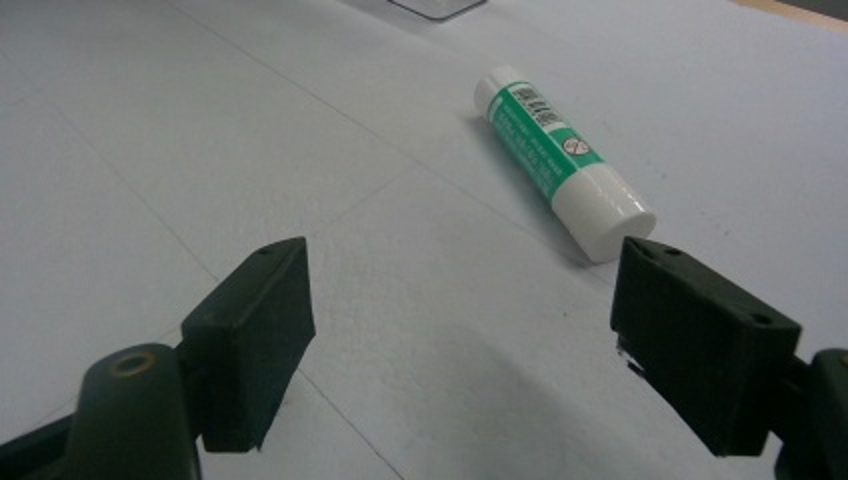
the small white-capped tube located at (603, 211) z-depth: 14.5 centimeters
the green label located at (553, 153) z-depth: 16.2 centimeters
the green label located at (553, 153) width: 2.2 centimeters
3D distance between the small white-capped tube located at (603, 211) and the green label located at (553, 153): 3.1 centimeters
